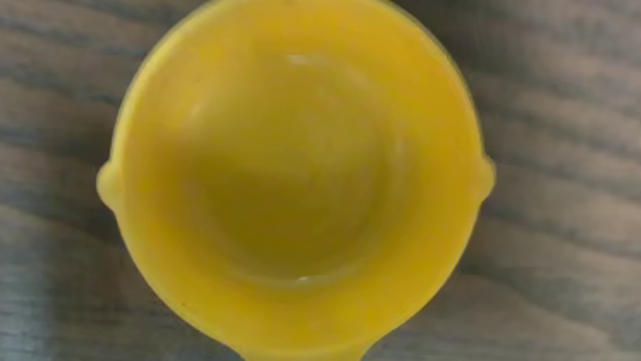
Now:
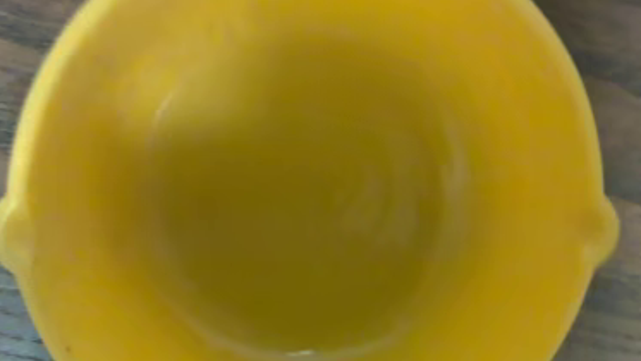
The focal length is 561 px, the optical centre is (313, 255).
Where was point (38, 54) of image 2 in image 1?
out of view
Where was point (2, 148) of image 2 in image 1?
out of view
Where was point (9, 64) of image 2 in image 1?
out of view
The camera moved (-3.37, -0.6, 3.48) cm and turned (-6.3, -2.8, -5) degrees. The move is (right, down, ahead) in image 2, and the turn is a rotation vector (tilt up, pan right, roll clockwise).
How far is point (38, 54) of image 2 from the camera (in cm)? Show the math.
Match in image 1: out of view, so can't triangulate
Depth by eye ≈ 8.4 cm
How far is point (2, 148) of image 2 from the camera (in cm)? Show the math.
Match in image 1: out of view, so can't triangulate
Depth by eye ≈ 8.6 cm
